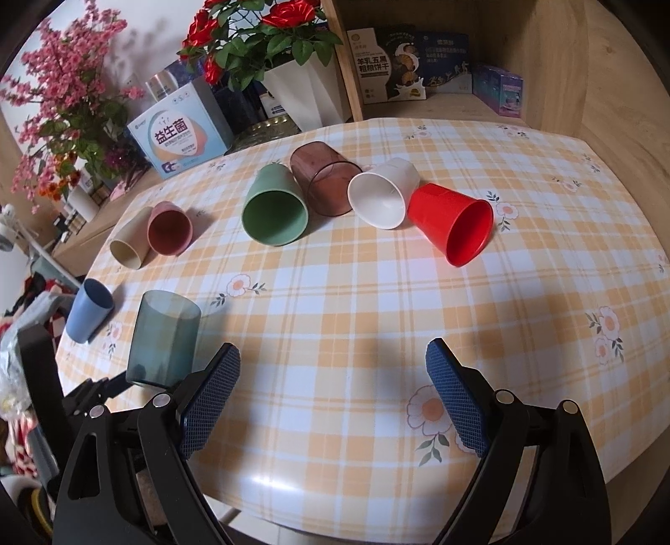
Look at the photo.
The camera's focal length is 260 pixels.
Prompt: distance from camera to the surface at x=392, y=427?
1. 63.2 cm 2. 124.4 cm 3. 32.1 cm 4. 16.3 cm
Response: 4.

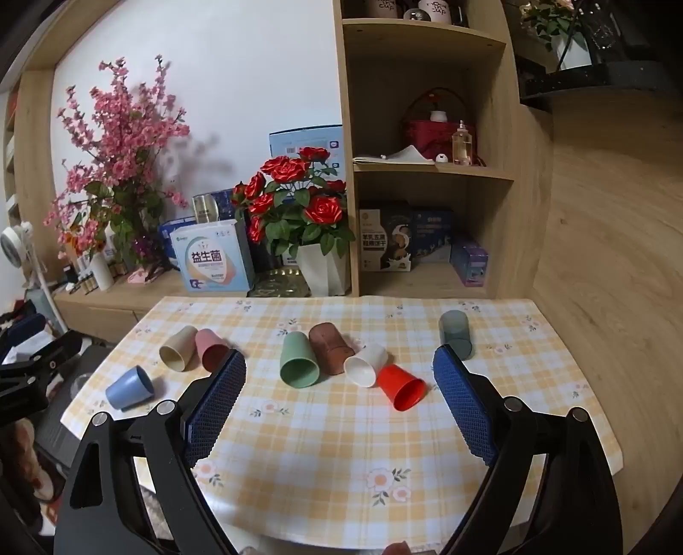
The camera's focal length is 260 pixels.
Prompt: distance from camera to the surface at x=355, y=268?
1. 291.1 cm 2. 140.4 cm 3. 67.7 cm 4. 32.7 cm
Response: 3.

